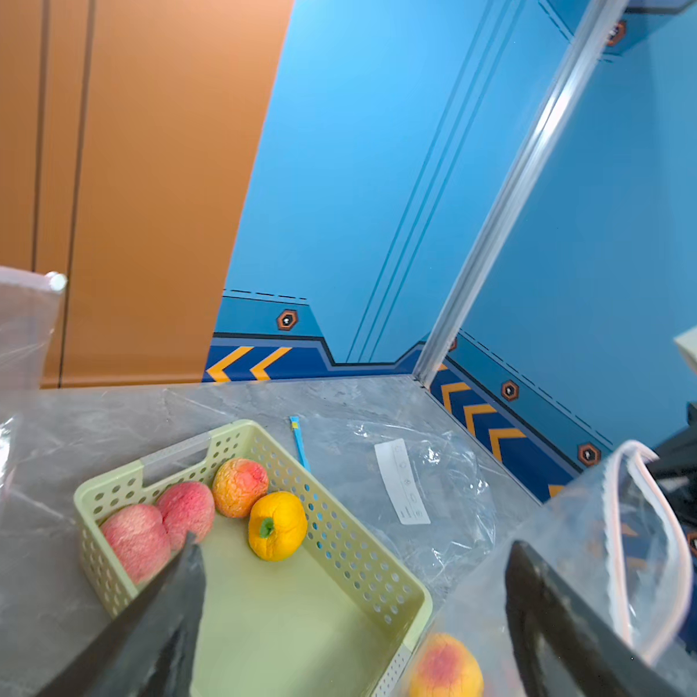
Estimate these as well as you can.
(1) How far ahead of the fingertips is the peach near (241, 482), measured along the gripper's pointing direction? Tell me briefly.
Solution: 26.8 centimeters.
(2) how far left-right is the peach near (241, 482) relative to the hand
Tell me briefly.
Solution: Something like 13.5 centimeters left.
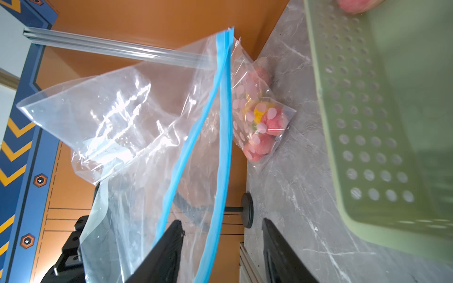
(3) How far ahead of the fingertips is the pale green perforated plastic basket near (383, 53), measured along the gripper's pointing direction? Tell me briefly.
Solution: 13.9 centimeters.
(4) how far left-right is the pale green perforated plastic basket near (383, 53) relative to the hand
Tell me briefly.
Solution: Something like 18.1 centimeters right.
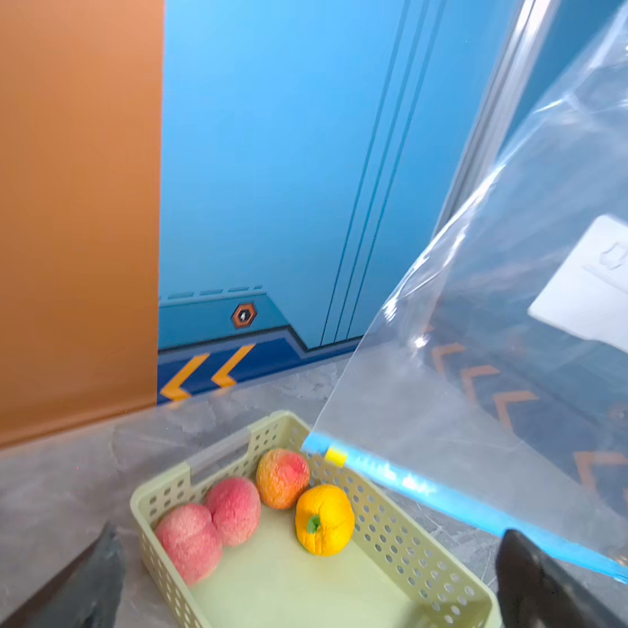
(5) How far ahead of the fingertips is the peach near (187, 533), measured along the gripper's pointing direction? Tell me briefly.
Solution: 17.7 centimeters.
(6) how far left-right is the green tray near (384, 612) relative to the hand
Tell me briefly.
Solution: Something like 7.3 centimeters right.
